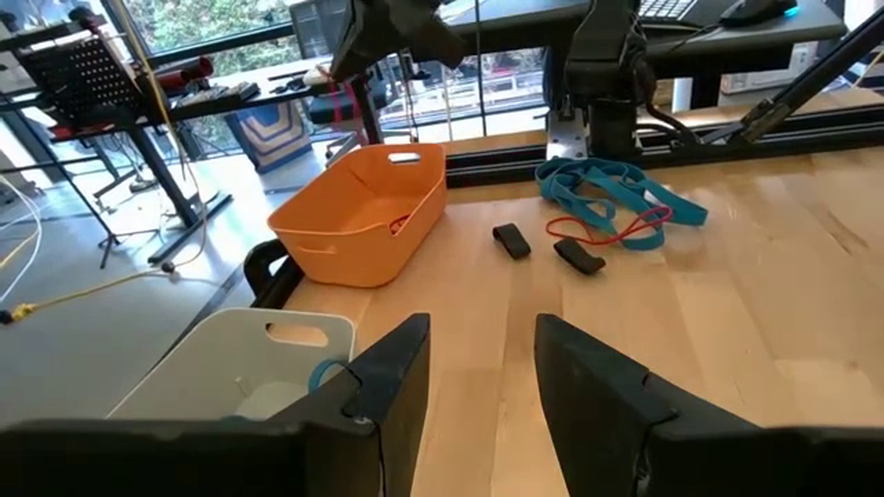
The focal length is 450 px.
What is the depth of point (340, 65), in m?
0.384
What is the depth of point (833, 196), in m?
0.425
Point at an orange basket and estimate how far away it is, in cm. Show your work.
Pixel: (329, 214)
Edge pixels: (302, 270), (445, 156)
Span in pixels = √((445 - 302)² + (270 - 156)²) = 183 px
True span ≈ 21.3 cm
Distance from the camera = focal length × true span / span in pixels = 450 × 21.3 / 183 = 52.4 cm
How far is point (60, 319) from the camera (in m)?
2.265
